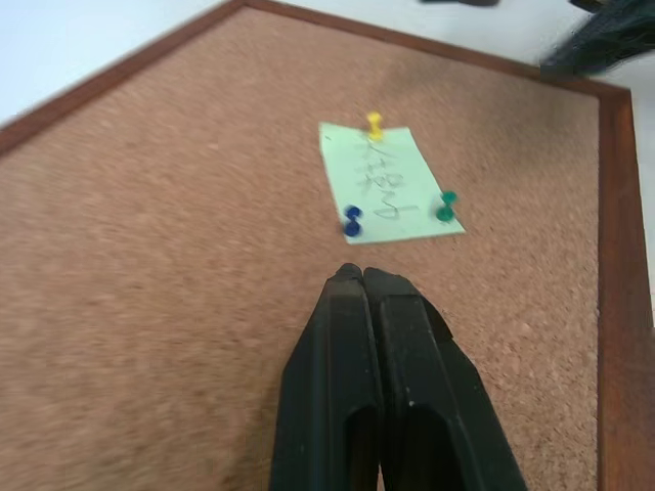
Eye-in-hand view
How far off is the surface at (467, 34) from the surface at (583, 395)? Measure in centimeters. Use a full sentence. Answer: The surface at (583, 395) and the surface at (467, 34) sit about 28.8 cm from each other.
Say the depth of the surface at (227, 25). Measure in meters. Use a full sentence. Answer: The surface at (227, 25) appears at a camera distance of 0.298 m.
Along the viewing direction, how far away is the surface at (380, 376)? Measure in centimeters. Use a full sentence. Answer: In camera coordinates, the surface at (380, 376) has a depth of 6.4 cm.
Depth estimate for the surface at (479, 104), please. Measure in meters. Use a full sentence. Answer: The estimated depth of the surface at (479, 104) from the camera is 0.242 m.
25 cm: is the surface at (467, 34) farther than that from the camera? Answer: Yes
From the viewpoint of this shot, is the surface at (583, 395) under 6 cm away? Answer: No
